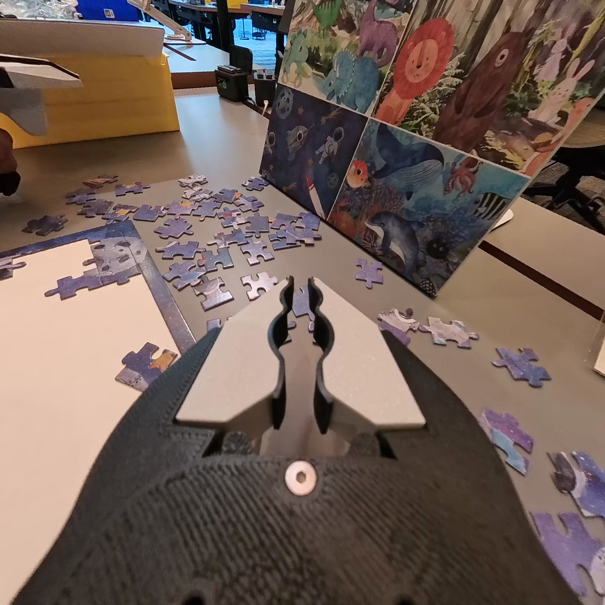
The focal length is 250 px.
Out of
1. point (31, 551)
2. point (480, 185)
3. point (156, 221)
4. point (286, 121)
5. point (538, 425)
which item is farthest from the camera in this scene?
point (286, 121)

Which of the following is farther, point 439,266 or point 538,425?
point 439,266

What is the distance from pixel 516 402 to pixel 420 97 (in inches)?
10.01

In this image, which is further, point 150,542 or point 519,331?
point 519,331

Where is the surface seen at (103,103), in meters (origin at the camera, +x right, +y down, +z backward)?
(-0.310, -0.310, -0.396)

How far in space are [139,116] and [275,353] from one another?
1.794 feet

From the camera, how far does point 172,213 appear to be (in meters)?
0.305

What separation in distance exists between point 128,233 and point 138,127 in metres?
0.295

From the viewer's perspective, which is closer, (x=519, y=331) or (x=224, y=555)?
(x=224, y=555)

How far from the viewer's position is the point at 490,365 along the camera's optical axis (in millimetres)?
202

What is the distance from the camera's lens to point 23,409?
0.160 meters

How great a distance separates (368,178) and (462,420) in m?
0.255

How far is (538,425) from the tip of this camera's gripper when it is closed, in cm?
19.0

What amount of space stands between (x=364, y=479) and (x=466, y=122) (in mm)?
255

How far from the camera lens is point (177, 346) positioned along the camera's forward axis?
0.195m

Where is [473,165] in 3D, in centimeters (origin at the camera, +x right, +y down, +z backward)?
(13.4, -10.7, -19.9)

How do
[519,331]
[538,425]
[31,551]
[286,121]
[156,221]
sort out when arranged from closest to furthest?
[31,551] → [538,425] → [519,331] → [156,221] → [286,121]

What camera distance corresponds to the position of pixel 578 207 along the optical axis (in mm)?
1562

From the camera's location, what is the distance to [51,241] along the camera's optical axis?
25.9 centimetres

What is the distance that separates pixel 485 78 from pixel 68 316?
366 millimetres

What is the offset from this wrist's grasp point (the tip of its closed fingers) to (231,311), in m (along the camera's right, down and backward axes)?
(-0.062, 0.022, -0.067)

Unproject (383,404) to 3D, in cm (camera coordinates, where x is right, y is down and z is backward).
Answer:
(2.2, 2.7, -6.8)

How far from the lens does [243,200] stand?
13.11 inches

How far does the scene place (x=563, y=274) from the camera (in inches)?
10.93

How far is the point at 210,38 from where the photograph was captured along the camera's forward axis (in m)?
3.684

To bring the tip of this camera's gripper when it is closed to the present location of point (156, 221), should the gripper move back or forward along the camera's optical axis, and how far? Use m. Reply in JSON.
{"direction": "forward", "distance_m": 0.144}

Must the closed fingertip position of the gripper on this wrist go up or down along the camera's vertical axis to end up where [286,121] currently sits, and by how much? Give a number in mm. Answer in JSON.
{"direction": "up", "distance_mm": 214}
